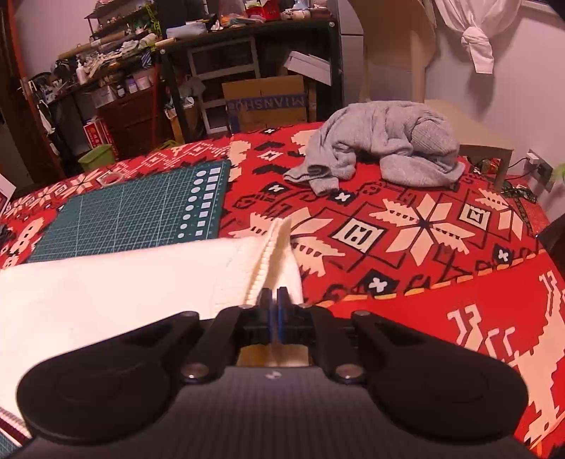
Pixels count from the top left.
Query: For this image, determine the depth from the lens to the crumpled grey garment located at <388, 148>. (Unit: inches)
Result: 10.3 inches.
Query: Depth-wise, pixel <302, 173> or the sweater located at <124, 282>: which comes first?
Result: That would be the sweater located at <124, 282>.
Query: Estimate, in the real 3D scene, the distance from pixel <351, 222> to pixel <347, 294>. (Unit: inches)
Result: approx 3.0 inches
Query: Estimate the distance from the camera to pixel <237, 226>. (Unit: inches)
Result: Approximately 9.4 inches.
